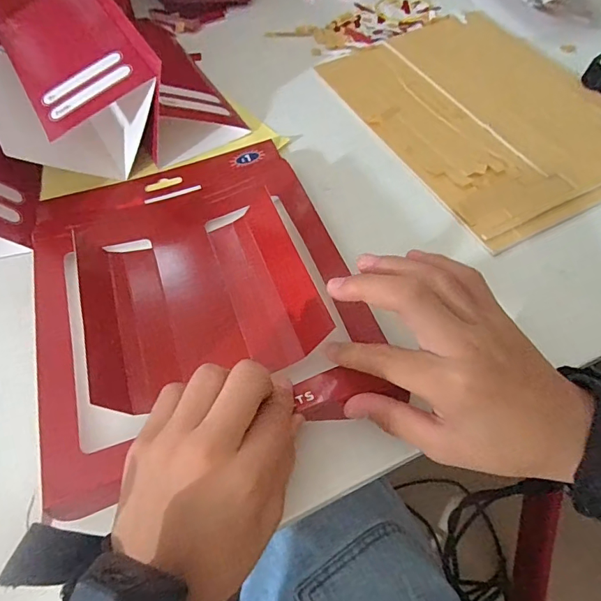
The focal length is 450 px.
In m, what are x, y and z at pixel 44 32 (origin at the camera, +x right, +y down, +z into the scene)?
(-0.251, -0.263, 0.439)

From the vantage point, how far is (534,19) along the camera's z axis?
47.5 cm

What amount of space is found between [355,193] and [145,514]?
261 millimetres

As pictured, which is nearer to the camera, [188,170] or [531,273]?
[531,273]

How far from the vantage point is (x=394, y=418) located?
22.7 centimetres

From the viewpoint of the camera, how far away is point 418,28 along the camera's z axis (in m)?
0.469

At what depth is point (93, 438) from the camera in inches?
9.30

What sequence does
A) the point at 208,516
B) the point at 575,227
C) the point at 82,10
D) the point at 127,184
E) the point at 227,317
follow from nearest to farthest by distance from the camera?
the point at 208,516, the point at 227,317, the point at 575,227, the point at 127,184, the point at 82,10

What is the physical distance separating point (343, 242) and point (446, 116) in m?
0.165

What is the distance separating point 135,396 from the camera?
242 mm

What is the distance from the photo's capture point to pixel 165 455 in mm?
183

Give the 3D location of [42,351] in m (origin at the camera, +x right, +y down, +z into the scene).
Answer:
(-0.153, 0.030, 0.263)

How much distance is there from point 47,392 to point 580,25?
573 mm

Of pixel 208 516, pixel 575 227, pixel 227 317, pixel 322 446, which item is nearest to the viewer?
pixel 208 516

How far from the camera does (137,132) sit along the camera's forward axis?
1.136ft

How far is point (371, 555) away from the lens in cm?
33.4

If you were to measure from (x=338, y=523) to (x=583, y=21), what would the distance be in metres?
0.529

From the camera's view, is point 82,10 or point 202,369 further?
point 82,10

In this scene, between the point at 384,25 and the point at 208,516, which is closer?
the point at 208,516

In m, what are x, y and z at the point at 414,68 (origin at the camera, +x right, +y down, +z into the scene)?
(0.107, -0.220, 0.432)

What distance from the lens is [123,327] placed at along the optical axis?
269 mm

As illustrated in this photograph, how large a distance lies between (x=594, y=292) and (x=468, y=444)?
0.539 feet

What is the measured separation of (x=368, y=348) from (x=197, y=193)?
0.199m
